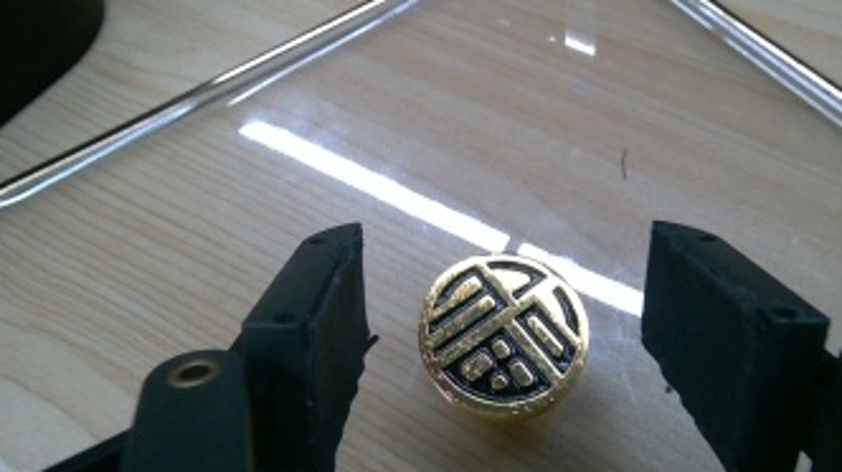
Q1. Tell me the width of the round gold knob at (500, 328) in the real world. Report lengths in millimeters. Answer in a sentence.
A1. In reality, the round gold knob at (500, 328) is 29 mm wide.

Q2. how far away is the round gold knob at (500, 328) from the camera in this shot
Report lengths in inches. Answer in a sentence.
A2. The z-distance from the camera to the round gold knob at (500, 328) is 3.6 in.

